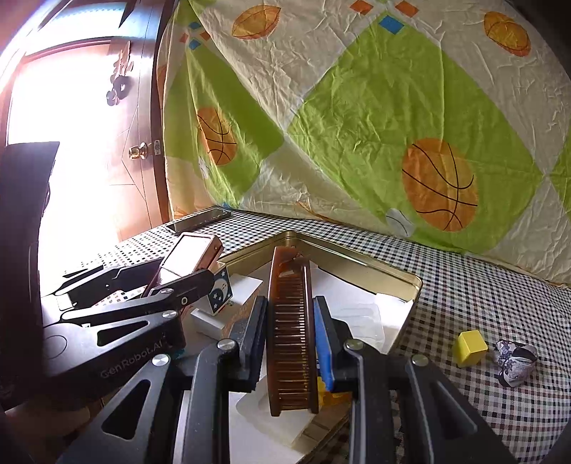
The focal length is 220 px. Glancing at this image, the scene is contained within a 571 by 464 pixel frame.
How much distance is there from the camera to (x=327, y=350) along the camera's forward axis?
0.249 ft

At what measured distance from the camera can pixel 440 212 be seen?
313 millimetres

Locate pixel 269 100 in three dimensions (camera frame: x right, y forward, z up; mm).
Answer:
(-39, 389, 308)

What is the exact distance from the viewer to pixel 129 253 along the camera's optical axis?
356 millimetres

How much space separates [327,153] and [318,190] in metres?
0.083

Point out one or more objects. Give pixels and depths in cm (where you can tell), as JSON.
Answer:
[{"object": "yellow cube", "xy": [470, 348]}, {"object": "star-printed block", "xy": [220, 291], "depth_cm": 17.8}, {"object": "brown comb", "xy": [291, 321], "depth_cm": 10.6}, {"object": "crumpled patterned wrapper", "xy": [516, 362]}]

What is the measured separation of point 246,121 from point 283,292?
0.458 m

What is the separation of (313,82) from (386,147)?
18.4cm

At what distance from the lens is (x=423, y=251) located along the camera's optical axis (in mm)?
361

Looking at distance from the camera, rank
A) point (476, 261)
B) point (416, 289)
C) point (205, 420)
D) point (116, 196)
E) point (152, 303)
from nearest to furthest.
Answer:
point (205, 420) → point (152, 303) → point (416, 289) → point (476, 261) → point (116, 196)

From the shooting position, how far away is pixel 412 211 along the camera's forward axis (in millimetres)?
347

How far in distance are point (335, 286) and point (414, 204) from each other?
0.217 m

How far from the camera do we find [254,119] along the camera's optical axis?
1.419 feet

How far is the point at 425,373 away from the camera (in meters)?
0.056

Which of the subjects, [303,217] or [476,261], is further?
[303,217]

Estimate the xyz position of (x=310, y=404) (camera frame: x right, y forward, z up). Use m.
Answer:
(0.010, 0.080, -0.072)

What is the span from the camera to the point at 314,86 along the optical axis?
33.1cm

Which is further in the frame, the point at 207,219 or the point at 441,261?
the point at 207,219
